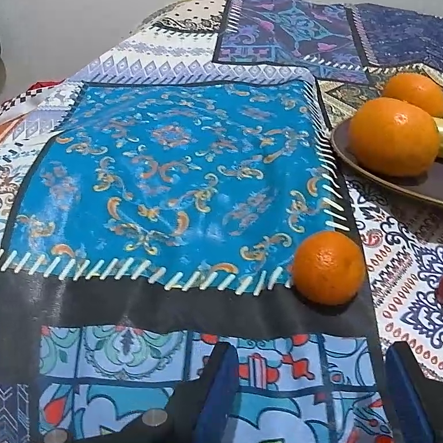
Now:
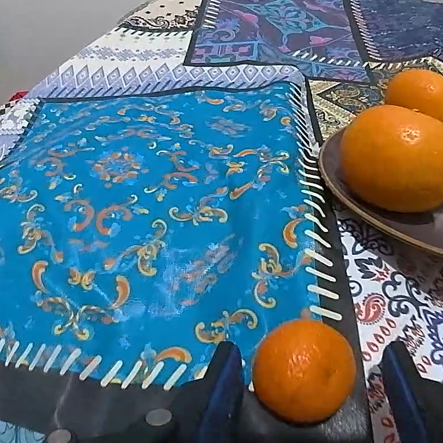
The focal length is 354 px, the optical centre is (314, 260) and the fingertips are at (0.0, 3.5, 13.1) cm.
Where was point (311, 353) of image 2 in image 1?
[335, 248]
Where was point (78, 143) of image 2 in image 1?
[135, 117]
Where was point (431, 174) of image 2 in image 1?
[417, 148]
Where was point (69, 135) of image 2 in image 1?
[124, 111]
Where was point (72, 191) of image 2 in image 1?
[137, 149]
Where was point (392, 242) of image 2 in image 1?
[388, 196]
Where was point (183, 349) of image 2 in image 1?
[231, 264]
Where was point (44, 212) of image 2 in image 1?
[115, 162]
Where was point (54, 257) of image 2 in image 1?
[125, 196]
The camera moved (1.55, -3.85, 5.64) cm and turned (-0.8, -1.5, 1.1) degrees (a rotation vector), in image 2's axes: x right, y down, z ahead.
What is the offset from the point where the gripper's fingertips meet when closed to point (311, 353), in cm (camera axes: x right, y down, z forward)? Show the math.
Match in image 1: (335, 248)
Lens distortion: small
Corrected for the turn = (335, 248) rotated by (0.8, 1.5, -1.1) degrees = (344, 243)
Disparity in y = 243 - 353 = -110 px
Pixels from centre = 243 - 260 = -17 px
Depth = (focal length * move down - pixels from centre * move ahead) / disparity = (354 * (-3.85) - (-17) * 5.64) / (-110) = (-1362.9 - (-95.88)) / (-110) = -1267.02 / (-110) = 11.5 cm
Right of the camera = (x - centre x) * depth / focal length = (311 - 314) * 11.5 / 354 = -0.1 cm
Down from the camera = (y - centre y) * depth / focal length = (353 - 260) * 11.5 / 354 = 3.0 cm
Offset = (right, down, depth) - fingertips = (-0.1, 3.0, 11.5) - (0.0, 3.5, 13.1) = (-0.1, -0.5, -1.6) cm
Between the fingers? yes
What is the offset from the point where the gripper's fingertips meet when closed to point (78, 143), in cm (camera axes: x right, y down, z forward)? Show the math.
Match in image 1: (135, 117)
Lens distortion: too large to triangulate
Depth by eye ~ 18.5 cm
Right of the camera ~ -15.4 cm
Down from the camera ~ -7.6 cm
Offset = (right, down, depth) - fingertips = (-15.4, -7.6, 18.5) - (0.0, 3.5, 13.1) = (-15.4, -11.1, 5.4) cm
Between the fingers? no
